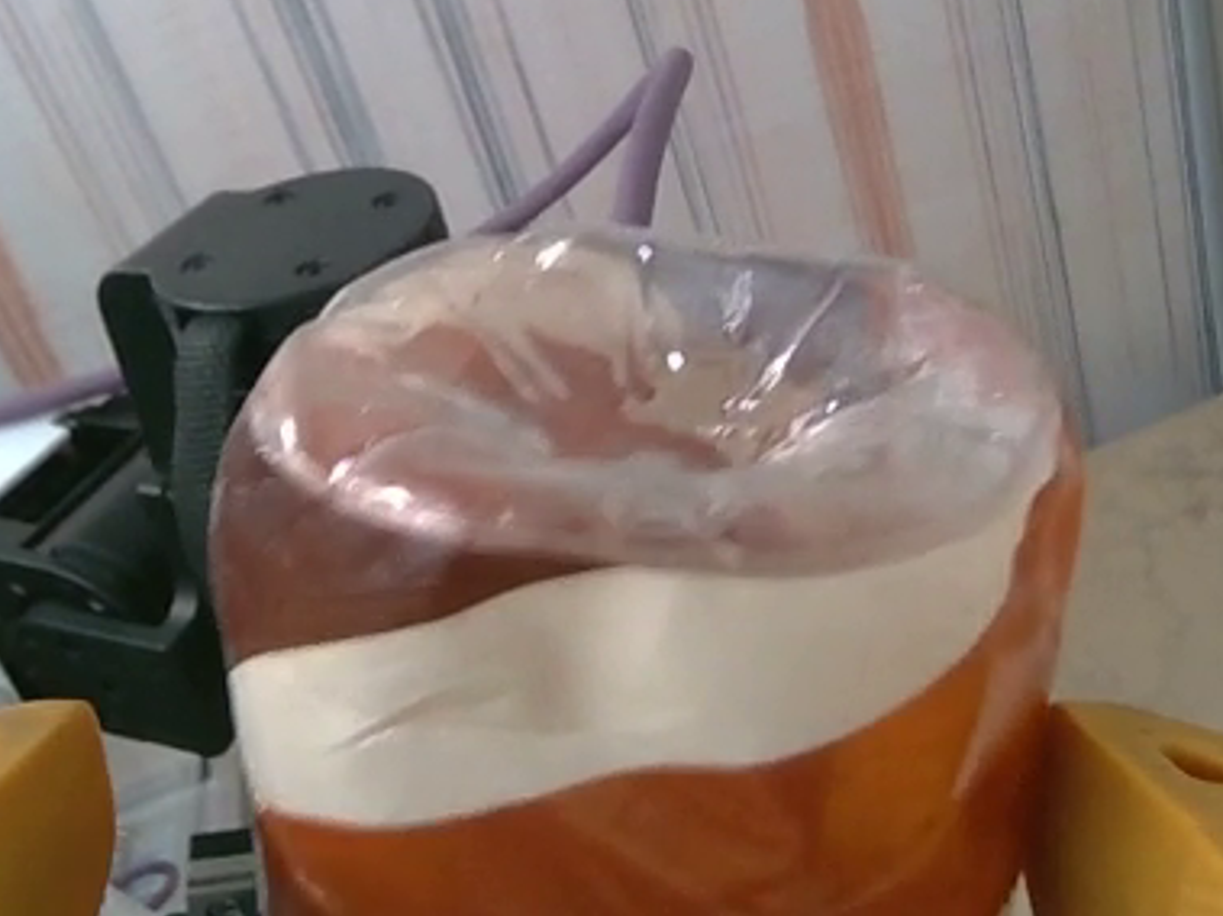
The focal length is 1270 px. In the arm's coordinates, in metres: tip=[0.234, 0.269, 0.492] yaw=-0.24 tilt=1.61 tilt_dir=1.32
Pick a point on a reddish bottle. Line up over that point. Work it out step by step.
Reddish bottle: pixel (640, 559)
Where the gripper would land: (566, 760)
Error right in the picture ~ 0.011 m
Error up in the picture ~ -0.009 m, after correcting for the viewing angle (in raw pixels, the point is above the landing spot)
Picture right, in the arm's axes = (cos(yaw), sin(yaw)) = (cos(-0.24), sin(-0.24)) = (0.971, -0.238)
Picture up, in the arm's axes = (-sin(yaw), cos(yaw)) = (0.238, 0.971)
Move = error right * picture right + error up * picture up = 0.011 * (0.971, -0.238) + (-0.009) * (0.238, 0.971) = (0.009, -0.011) m
Goal = tip + move = (0.234, 0.269) + (0.009, -0.011) = (0.243, 0.258) m
Distance to move = sqrt(0.009**2 + (-0.011)**2) = 0.014 m
Lined up before moving (within 0.02 m)? 0.014 < 0.02, so yes
